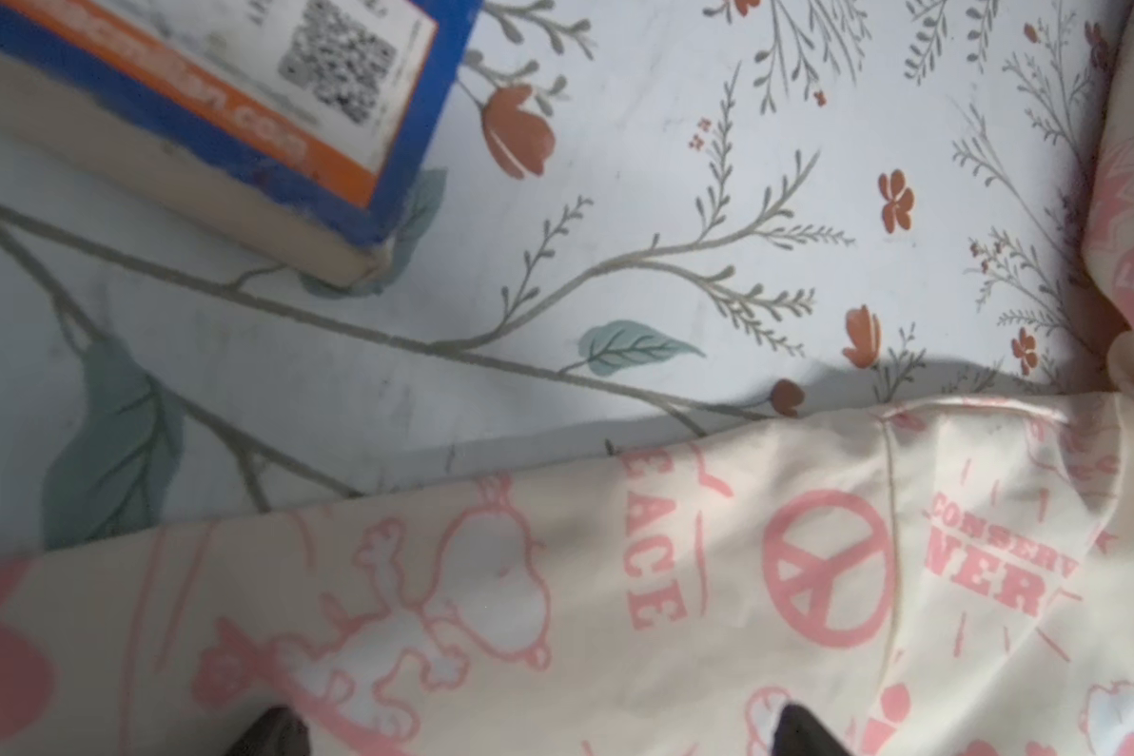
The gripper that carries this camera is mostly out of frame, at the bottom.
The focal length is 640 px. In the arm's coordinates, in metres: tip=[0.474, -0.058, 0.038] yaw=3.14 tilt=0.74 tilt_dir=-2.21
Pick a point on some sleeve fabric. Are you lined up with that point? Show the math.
Sleeve fabric: at (608, 597)
Where the gripper would land if it went straight down: (491, 702)
Gap right in the picture: about 0.024 m
Gap up in the picture: about 0.014 m
Picture right, in the arm's axes = (cos(yaw), sin(yaw)) = (cos(3.14), sin(3.14)) = (-1.000, 0.002)
Picture up, in the arm's axes = (-sin(yaw), cos(yaw)) = (-0.002, -1.000)
Move = gap right * picture right + gap up * picture up = 0.024 * (-1.000, 0.002) + 0.014 * (-0.002, -1.000) = (-0.024, -0.014) m
New position = tip + move = (0.474, -0.058) + (-0.024, -0.014) = (0.450, -0.072) m
Length of the move = sqrt((-0.024)^2 + (-0.014)^2) = 0.028 m
Lined up (within 0.02 m)? 0.028 >= 0.02, so no
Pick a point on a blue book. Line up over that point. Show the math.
Blue book: at (111, 6)
Where the gripper would land if it went straight down: (491, 702)
Gap right in the picture: about -0.056 m
Gap up in the picture: about 0.086 m
Picture right, in the arm's axes = (cos(yaw), sin(yaw)) = (cos(3.14), sin(3.14)) = (-1.000, 0.002)
Picture up, in the arm's axes = (-sin(yaw), cos(yaw)) = (-0.002, -1.000)
Move = gap right * picture right + gap up * picture up = -0.056 * (-1.000, 0.002) + 0.086 * (-0.002, -1.000) = (0.056, -0.086) m
New position = tip + move = (0.474, -0.058) + (0.056, -0.086) = (0.530, -0.144) m
Length of the move = sqrt(0.056^2 + (-0.086)^2) = 0.103 m
Lined up before moving (within 0.02 m)? 0.103 >= 0.02, so no
